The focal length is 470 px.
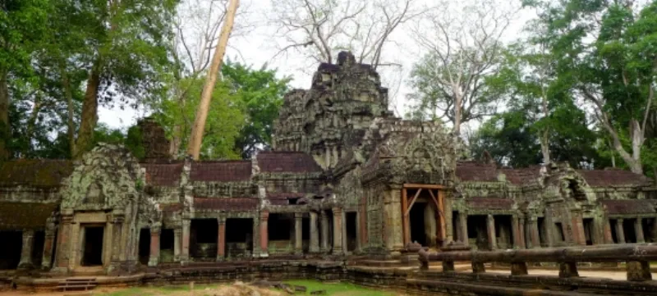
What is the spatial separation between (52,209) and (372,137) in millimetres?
13246

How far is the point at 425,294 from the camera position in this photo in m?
11.9

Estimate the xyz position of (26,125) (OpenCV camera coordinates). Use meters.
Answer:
(-17.43, -1.28, 27.38)

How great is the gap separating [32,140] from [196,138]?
37.0 feet

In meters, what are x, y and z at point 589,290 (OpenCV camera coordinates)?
(4.10, 2.25, 7.45)

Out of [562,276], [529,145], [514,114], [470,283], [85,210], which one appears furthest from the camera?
[529,145]

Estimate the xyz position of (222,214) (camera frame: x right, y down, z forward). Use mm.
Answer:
(-4333, 2732, 19469)

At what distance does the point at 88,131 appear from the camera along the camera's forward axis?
23859 millimetres

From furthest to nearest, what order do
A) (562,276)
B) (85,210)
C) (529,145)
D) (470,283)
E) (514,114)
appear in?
1. (529,145)
2. (514,114)
3. (85,210)
4. (470,283)
5. (562,276)

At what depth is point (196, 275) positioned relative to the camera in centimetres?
1733

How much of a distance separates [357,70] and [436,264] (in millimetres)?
13663

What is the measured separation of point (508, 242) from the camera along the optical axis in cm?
2470

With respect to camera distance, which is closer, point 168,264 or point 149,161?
point 168,264

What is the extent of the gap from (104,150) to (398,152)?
10.8 meters

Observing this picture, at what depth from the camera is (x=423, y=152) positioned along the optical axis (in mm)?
15953

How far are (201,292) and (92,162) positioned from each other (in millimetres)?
7781

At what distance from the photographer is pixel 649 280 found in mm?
6793

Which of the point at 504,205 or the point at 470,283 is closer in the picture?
the point at 470,283

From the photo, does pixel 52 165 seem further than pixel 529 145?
No

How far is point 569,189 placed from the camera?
21.7 metres

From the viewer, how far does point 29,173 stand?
19.8m

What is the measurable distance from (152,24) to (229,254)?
12980mm

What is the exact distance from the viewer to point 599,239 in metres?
21.5
